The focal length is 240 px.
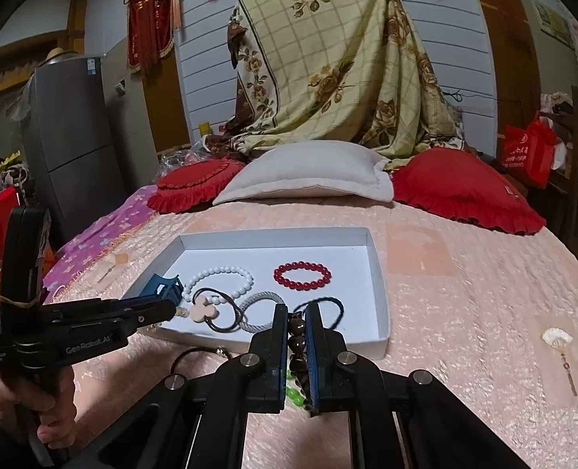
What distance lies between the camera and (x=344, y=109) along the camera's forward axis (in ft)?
2.822

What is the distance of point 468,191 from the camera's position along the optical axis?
39.6 cm

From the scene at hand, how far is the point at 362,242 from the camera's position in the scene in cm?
36.8

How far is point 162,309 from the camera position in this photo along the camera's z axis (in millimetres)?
180

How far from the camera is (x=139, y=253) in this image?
0.460 m

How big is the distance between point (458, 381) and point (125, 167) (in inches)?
88.20

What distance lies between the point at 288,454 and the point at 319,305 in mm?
171

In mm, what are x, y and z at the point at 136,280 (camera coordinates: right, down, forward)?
(-230, 66, 312)

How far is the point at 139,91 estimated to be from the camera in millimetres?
1304

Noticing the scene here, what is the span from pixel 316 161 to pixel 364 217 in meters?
0.170

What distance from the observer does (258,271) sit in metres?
0.348

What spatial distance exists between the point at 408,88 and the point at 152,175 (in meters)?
1.755

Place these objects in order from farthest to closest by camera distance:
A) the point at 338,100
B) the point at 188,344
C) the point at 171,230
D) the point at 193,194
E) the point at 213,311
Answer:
the point at 338,100
the point at 193,194
the point at 171,230
the point at 213,311
the point at 188,344

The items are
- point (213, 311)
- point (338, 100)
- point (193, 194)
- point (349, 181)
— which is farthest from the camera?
point (338, 100)

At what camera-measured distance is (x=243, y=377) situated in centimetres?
6.7

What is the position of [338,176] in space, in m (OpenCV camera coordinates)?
(0.102, -0.120, 0.487)

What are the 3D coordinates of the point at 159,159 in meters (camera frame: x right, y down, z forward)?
(-0.927, -0.555, 1.521)

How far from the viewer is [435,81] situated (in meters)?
0.738

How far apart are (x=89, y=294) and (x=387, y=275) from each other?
52.9cm

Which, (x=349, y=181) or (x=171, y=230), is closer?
(x=349, y=181)

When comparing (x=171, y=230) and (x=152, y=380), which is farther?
(x=171, y=230)

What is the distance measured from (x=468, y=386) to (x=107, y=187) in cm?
182.8

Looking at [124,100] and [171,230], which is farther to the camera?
[124,100]
